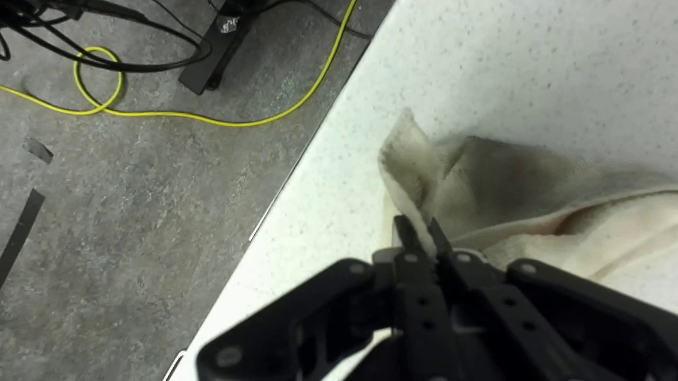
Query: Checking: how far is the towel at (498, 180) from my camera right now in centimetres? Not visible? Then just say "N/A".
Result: Relative to the camera, the towel at (498, 180) sits at a depth of 22.9 centimeters.
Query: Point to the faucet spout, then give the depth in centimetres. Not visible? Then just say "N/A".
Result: N/A
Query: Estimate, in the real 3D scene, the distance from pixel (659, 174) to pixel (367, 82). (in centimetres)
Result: The segment joining pixel (659, 174) and pixel (367, 82) has a length of 17.3 centimeters.
